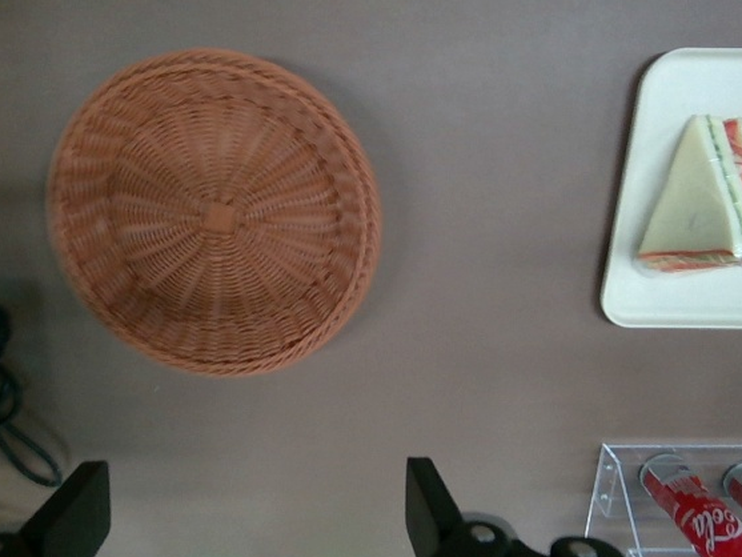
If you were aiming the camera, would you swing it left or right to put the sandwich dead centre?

right

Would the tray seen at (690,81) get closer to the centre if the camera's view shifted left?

no

